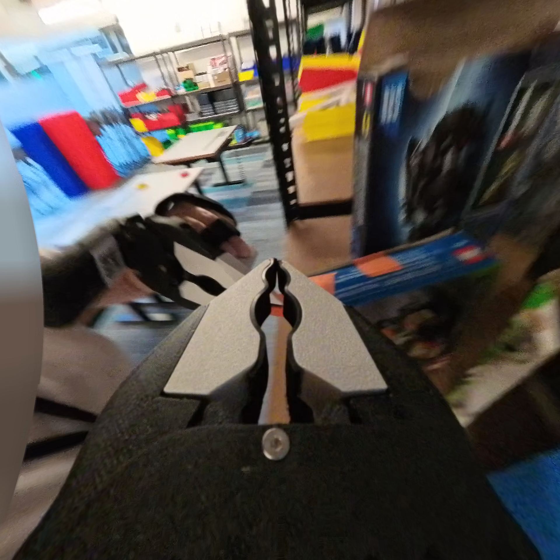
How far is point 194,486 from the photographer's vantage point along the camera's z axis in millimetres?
44

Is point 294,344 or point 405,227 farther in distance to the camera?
point 405,227

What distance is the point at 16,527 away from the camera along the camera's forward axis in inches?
7.69

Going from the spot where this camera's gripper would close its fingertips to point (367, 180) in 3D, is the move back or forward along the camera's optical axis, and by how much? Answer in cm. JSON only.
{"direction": "forward", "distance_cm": 9.8}

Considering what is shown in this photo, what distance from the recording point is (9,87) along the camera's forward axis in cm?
423.7

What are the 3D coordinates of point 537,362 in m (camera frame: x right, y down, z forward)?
(0.141, 0.045, 0.129)

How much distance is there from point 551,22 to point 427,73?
14.6cm

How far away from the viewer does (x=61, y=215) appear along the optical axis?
4187 millimetres

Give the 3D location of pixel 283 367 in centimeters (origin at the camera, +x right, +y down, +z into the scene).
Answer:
(0.5, 11.2, 30.1)

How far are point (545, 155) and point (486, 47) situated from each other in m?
0.194

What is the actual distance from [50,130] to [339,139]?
5.786 meters

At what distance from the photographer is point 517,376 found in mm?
143

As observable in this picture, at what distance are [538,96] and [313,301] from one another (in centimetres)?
30.7

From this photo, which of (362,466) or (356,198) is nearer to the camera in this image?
(362,466)

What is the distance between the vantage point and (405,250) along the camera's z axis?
18.2 cm

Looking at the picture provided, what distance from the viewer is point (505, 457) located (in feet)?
0.682

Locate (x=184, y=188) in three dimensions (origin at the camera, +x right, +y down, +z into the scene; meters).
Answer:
(-0.833, -0.792, 2.042)

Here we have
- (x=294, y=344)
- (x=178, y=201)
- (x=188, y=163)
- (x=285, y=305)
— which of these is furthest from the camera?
(x=188, y=163)

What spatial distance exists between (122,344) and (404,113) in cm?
228.8

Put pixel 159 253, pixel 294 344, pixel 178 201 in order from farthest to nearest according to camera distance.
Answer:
pixel 178 201, pixel 159 253, pixel 294 344

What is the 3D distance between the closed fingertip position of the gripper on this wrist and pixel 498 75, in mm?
248

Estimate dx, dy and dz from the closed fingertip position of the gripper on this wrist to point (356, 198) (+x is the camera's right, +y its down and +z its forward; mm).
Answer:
(97, -88, 140)

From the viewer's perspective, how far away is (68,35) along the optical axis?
14.257 feet

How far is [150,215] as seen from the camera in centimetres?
19.7

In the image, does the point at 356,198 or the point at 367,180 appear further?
the point at 356,198

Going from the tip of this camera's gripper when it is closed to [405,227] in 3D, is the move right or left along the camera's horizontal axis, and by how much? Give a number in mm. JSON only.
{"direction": "right", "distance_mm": 159}

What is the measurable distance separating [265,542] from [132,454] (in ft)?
0.109
